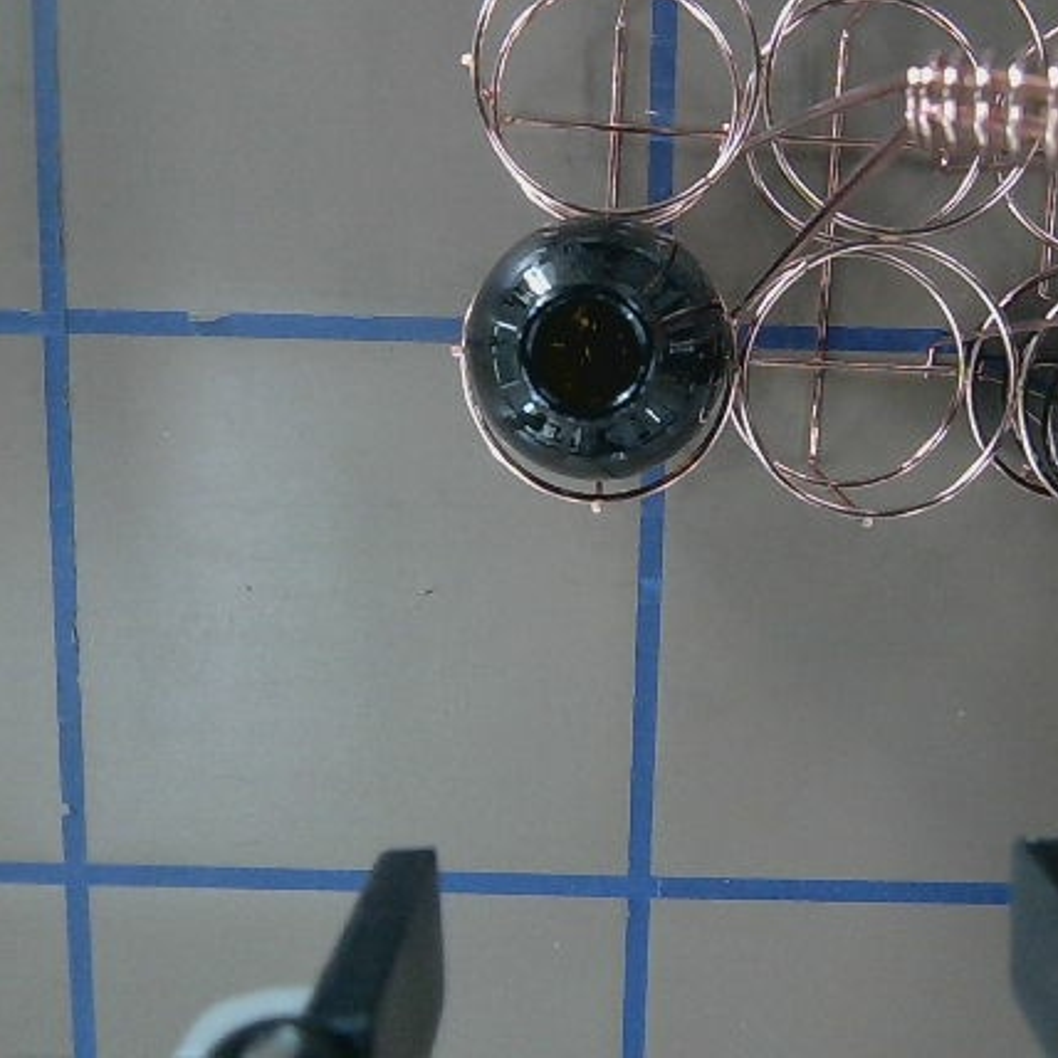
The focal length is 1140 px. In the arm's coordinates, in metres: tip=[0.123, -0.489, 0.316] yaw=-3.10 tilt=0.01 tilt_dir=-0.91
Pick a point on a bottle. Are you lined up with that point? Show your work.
Bottle: pixel (599, 339)
Going straight down, the gripper lands at: (671, 540)
Gap right in the picture ≈ -0.018 m
Gap up in the picture ≈ 0.078 m
Picture right, in the arm's axes = (cos(yaw), sin(yaw)) = (cos(-3.10), sin(-3.10)) = (-0.999, -0.042)
Picture up, in the arm's axes = (-sin(yaw), cos(yaw)) = (0.042, -0.999)
Move = gap right · picture right + gap up · picture up = -0.018 · (-0.999, -0.042) + 0.078 · (0.042, -0.999) = (0.021, -0.077) m
New position = tip + move = (0.123, -0.489) + (0.021, -0.077) = (0.144, -0.566) m
Distance to move = √(0.021² + (-0.077)²) = 0.080 m
Lined up (within 0.02 m)? 0.080 ≥ 0.02, so no
